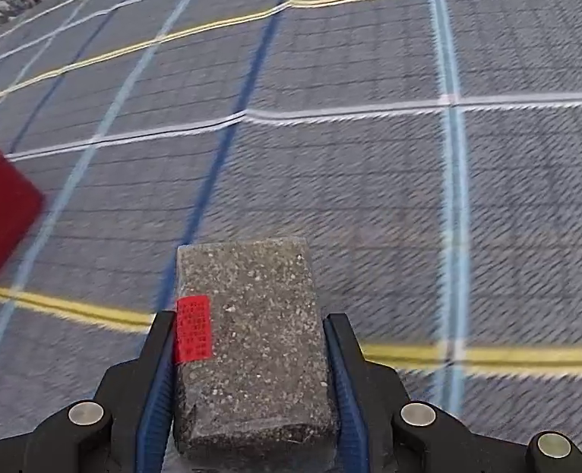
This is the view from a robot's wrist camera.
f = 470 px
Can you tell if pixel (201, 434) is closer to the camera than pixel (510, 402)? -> yep
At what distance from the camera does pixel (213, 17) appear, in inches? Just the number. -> 12.4
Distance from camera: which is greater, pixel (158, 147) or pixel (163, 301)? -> pixel (158, 147)
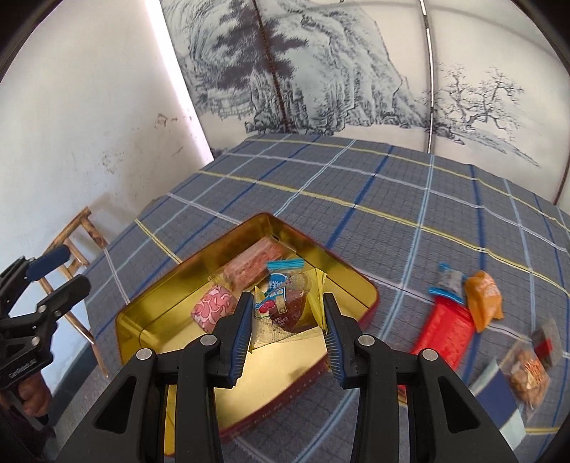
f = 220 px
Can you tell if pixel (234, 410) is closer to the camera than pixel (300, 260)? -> yep
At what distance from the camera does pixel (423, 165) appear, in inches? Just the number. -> 15.0
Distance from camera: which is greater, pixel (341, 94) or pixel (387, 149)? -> pixel (341, 94)
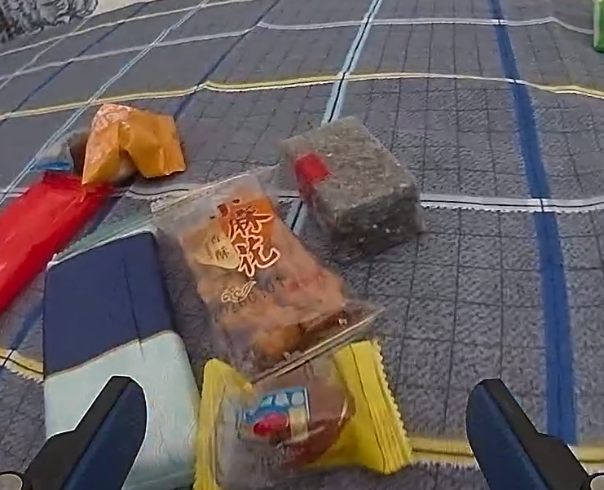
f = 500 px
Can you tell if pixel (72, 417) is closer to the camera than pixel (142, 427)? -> nope
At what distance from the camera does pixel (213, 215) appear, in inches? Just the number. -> 7.6
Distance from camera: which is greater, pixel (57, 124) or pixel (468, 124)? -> pixel (57, 124)
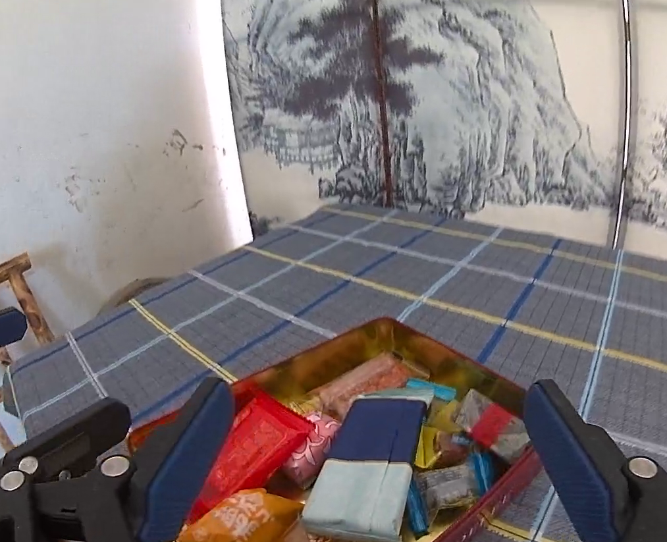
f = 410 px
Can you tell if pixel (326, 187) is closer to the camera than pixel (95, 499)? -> nope
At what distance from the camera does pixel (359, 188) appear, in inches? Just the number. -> 37.1
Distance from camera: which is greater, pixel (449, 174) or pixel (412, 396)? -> pixel (449, 174)
